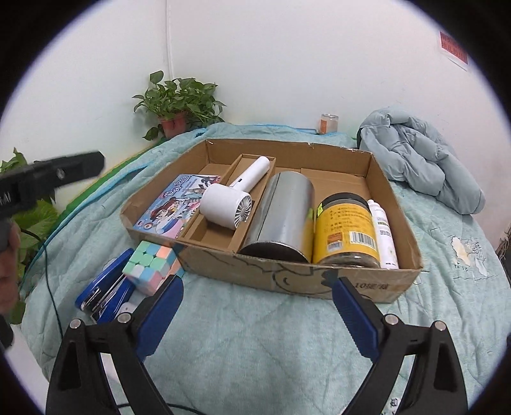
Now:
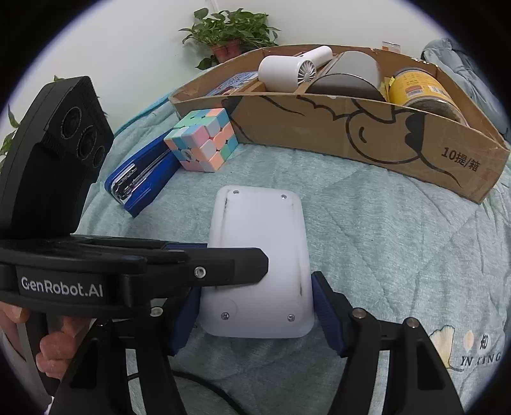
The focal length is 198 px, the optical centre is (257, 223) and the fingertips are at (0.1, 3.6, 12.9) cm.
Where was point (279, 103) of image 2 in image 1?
[218, 257]
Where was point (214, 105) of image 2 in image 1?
[162, 242]
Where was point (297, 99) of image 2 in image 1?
[233, 258]
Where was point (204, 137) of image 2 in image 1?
[158, 280]
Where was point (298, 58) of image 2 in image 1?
[236, 189]
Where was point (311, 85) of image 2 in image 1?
[244, 239]
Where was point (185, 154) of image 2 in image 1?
[142, 287]
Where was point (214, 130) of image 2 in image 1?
[165, 271]
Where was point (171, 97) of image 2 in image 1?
[122, 215]
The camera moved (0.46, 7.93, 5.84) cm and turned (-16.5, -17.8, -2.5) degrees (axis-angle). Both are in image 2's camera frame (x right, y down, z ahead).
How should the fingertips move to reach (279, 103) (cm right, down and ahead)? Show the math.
Match in image 1: (218, 257)
Lens distortion: too large to triangulate
Depth: about 14.7 cm
Right of the camera: about 1.9 cm
Down from the camera: about -10.3 cm
From the fingertips = (right, down, depth) - fingertips = (1.9, -10.3, 14.7) - (0.1, 3.6, 12.9) = (1.8, -13.9, 1.8) cm
Between the fingers? no
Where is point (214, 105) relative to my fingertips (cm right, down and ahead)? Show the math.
Match in image 1: (162, 242)
Lens distortion: too large to triangulate
Depth: about 17.9 cm
Right of the camera: about -4.6 cm
Down from the camera: about -12.5 cm
From the fingertips = (right, down, depth) - fingertips = (-4.6, -12.5, 17.9) - (0.1, 3.6, 12.9) = (-4.7, -16.1, 5.0) cm
Between the fingers? no
